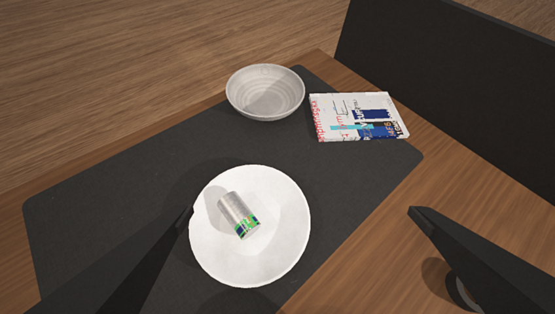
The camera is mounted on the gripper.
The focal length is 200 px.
the book depth along approach from fingertips (centimetres): 33.2
L/R of the bowl at pixel <265, 91> w.r.t. gripper: left
in-plane offset from the gripper's centerline to the battery (centimetres; positive means right and down): [-6.3, 11.6]
left-right and up-down from the tool axis to the plate at pixel <266, 243> (centimetres; positive means right and down): [-2.8, 16.3]
the bowl at pixel <265, 91> range from camera (centimetres): 44.6
the bowl at pixel <265, 91> up/down offset (gripper frame) (centimetres; count down as positive): -1.6
the plate at pixel <266, 243> depth along approach from fingertips (centimetres): 13.7
